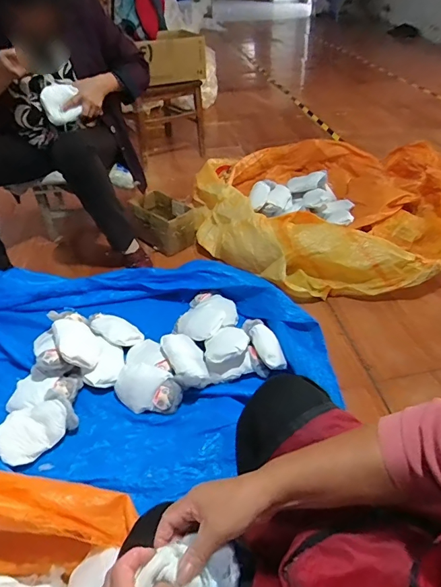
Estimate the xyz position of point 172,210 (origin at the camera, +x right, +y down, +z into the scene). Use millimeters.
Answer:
(-191, -332, 1601)

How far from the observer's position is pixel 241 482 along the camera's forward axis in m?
0.459

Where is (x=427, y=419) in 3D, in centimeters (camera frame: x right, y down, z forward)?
(21.4, 13.0, 41.5)

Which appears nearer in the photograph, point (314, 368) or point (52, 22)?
point (314, 368)

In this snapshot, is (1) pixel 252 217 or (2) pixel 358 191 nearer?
(1) pixel 252 217

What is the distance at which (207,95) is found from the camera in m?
2.642

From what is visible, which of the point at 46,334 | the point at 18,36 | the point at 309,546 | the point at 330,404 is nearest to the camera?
the point at 309,546

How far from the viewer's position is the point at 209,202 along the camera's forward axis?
5.383 ft

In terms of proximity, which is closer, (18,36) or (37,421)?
(37,421)

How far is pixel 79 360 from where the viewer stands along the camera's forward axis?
1066 millimetres

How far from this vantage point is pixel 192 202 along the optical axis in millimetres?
1733

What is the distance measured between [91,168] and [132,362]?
2.006ft

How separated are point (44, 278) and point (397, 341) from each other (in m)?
1.162

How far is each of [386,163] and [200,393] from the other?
146.1cm

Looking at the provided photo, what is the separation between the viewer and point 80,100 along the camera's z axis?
4.044ft

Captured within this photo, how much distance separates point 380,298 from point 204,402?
2.362ft

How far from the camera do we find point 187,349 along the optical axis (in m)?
1.126

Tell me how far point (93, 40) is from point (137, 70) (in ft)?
0.569

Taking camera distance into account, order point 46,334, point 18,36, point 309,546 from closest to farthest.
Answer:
point 309,546 < point 46,334 < point 18,36

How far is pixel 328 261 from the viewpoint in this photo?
1377 millimetres

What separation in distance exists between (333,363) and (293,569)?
768mm

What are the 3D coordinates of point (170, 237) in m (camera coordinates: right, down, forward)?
(-0.191, -0.214, 1.542)

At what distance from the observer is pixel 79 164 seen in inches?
47.82
